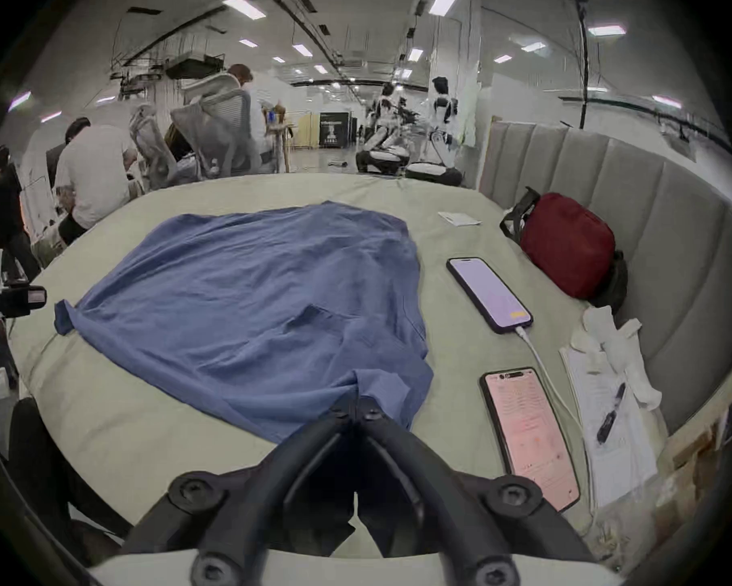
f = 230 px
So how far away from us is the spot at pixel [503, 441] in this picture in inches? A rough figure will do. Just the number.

6

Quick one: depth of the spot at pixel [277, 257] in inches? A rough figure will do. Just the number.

13

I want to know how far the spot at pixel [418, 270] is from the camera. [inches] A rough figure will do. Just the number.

13

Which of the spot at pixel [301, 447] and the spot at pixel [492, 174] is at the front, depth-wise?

spot at pixel [301, 447]

